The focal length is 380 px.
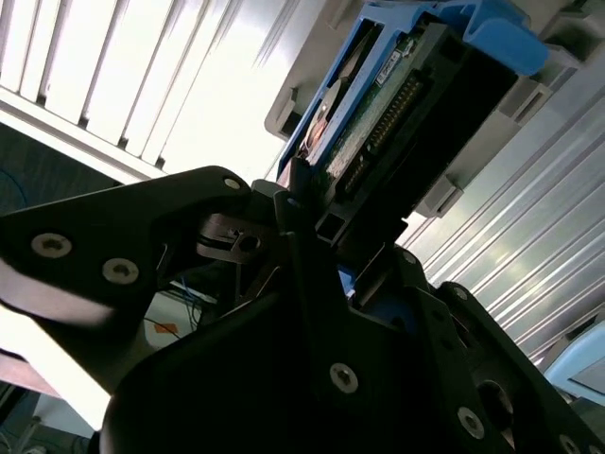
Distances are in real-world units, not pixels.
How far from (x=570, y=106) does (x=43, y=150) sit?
4.603 ft

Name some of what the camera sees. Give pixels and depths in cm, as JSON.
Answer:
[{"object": "disk", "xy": [398, 103], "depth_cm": 10.7}]

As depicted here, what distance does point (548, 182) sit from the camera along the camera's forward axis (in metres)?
0.39

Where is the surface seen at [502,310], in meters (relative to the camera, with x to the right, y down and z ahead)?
(0.261, 0.112, 0.483)

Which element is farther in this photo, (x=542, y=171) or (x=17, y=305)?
(x=542, y=171)

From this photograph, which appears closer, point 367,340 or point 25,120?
point 367,340

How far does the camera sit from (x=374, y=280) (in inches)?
4.91

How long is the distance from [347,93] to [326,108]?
0.03 meters

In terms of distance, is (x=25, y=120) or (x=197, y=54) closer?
(x=197, y=54)

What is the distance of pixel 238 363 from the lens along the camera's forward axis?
67mm

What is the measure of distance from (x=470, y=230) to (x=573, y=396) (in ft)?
1.25

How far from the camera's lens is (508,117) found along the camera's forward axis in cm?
34.6

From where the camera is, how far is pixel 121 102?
0.35 metres

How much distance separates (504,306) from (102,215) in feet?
1.69

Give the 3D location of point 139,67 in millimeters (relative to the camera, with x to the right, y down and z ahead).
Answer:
(-146, -141, 333)

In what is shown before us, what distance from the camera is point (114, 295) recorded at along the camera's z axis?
66mm

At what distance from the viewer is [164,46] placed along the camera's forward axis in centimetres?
32.4

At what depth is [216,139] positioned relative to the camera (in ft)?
1.21
